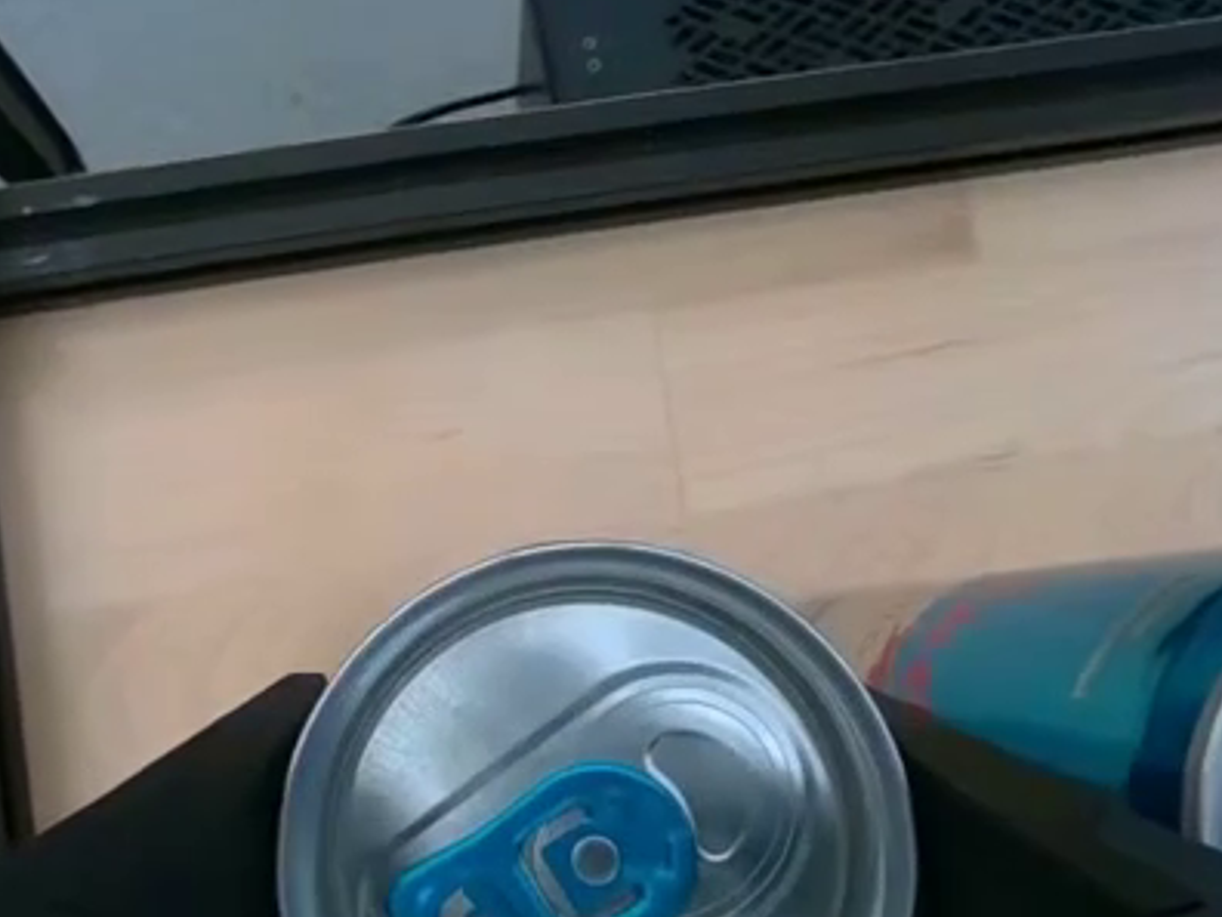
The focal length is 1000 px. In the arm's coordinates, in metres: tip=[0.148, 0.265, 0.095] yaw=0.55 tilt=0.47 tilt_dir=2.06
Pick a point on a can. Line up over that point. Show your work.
Can: pixel (600, 878)
Spot straight below the gripper: (588, 720)
Offset right in the picture ≈ -0.002 m
Offset up in the picture ≈ -0.011 m
Picture right, in the arm's axes = (cos(yaw), sin(yaw)) = (cos(0.55), sin(0.55)) = (0.853, 0.523)
Picture up, in the arm's axes = (-sin(yaw), cos(yaw)) = (-0.523, 0.853)
Move = offset right * picture right + offset up * picture up = -0.002 * (0.853, 0.523) + (-0.011) * (-0.523, 0.853) = (0.004, -0.010) m
New position = tip + move = (0.148, 0.265) + (0.004, -0.010) = (0.152, 0.255) m
Distance to move = sqrt(0.004^2 + (-0.010)^2) = 0.011 m
Lined up before the move (within 0.02 m)? 0.011 < 0.02, so yes
